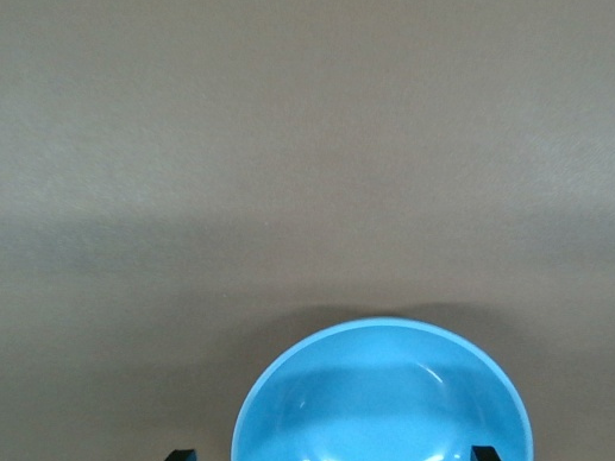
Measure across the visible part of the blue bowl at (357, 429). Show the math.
Actual span ≈ 13.1 cm
Edges: (233, 440), (531, 440)
Span in pixels = 531 − 233 = 298 px
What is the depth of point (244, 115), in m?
0.23
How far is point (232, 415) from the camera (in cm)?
25.8
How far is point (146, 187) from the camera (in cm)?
23.6
